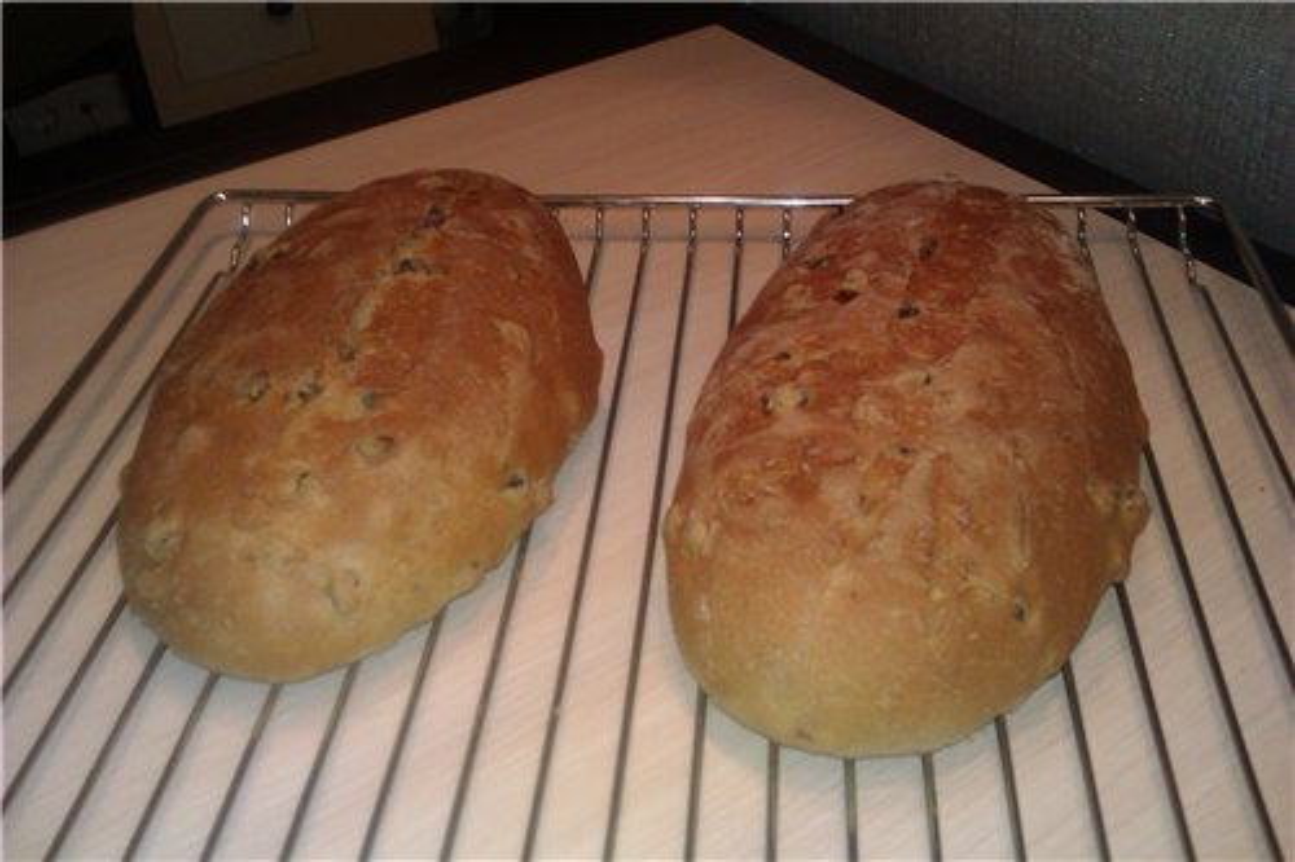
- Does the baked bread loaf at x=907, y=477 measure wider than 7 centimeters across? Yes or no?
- yes
